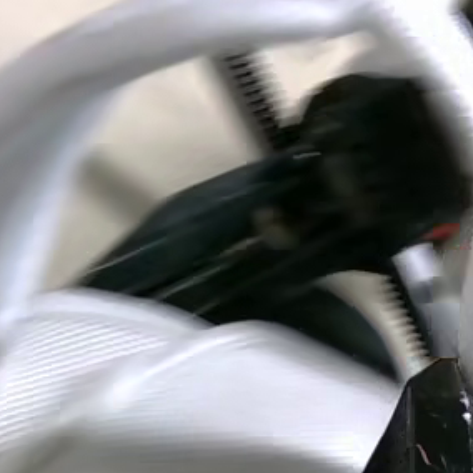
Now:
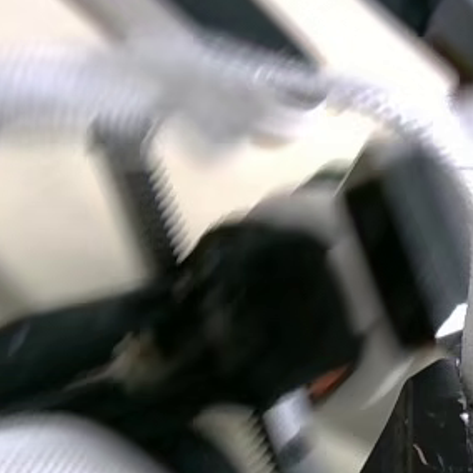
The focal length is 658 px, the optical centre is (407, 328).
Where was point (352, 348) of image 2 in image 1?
[463, 193]
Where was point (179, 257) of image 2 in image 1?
[283, 126]
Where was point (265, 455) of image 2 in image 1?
[396, 299]
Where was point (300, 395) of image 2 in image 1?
[424, 240]
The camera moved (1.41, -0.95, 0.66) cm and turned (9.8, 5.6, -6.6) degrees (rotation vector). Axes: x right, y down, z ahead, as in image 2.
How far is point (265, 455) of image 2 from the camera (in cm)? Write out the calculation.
Match in image 1: (396, 299)
Lens distortion: small
With the camera's turn undone = (396, 299) rotated by (-9.8, -5.6, 6.6) degrees = (328, 407)
Parallax in x = 328 - 265 = 63 px
Pixels from centre = 328 - 407 = -79 px
Depth = (focal length * move right - pixels from centre * move ahead) / parallax = (658 * 1.41 - (-79) * 0.66) / 63 = (927.78 - (-52.14)) / 63 = 979.92 / 63 = 15.6 cm
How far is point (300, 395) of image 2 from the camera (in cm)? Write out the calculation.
Match in image 1: (424, 240)
Lens distortion: small
With the camera's turn undone = (424, 240) rotated by (-9.8, -5.6, 6.6) degrees = (363, 352)
Parallax in x = 363 - 300 = 63 px
Pixels from centre = 363 - 407 = -44 px
Depth = (focal length * move right - pixels from centre * move ahead) / parallax = (658 * 1.41 - (-44) * 0.66) / 63 = (927.78 - (-29.04)) / 63 = 956.82 / 63 = 15.2 cm
